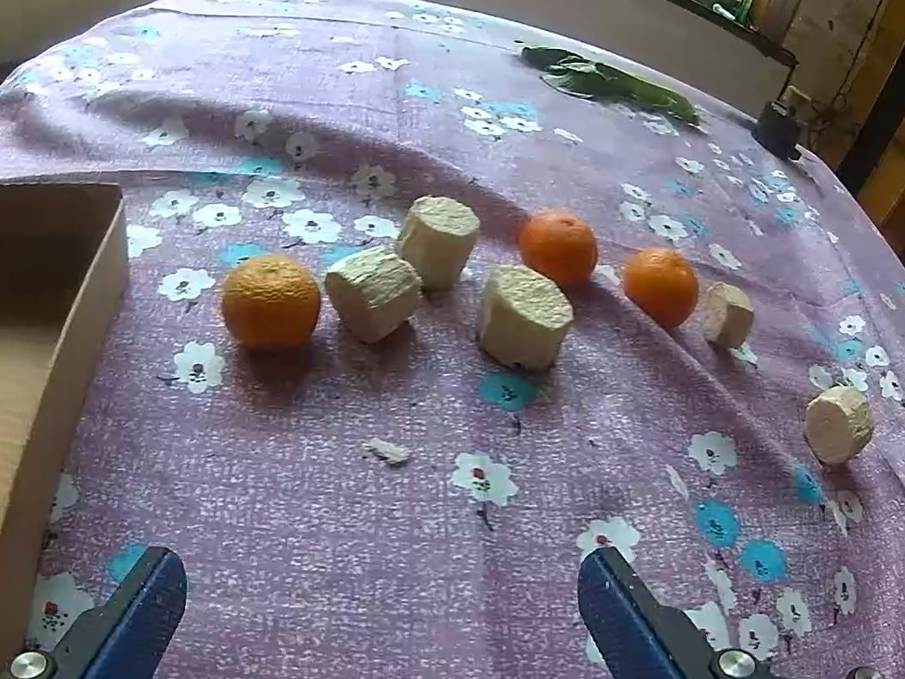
The camera sees the pale chunk @ x=525, y=311 at a depth of 171 mm.
In reality, the pale chunk @ x=525, y=311 is 31 mm wide.
